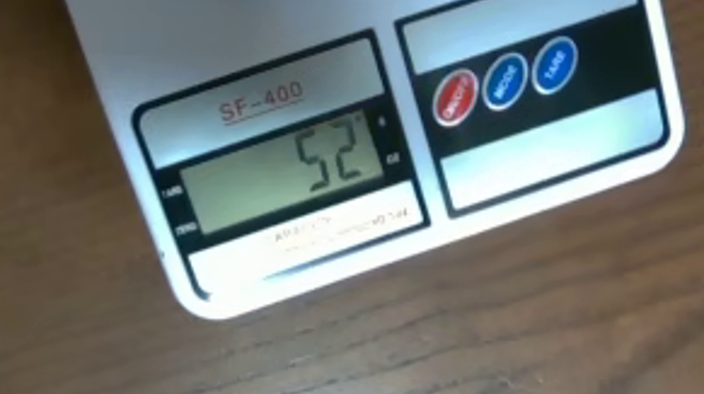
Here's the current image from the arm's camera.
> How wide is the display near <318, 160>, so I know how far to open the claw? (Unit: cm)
Probably around 1.9 centimeters.
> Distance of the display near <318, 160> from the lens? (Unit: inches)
8.3 inches.
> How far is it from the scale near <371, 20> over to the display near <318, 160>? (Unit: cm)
I'd say 3.9 centimeters.
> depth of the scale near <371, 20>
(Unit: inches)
8.1 inches, roughly.
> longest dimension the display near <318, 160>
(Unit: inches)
I'd say 2.0 inches.
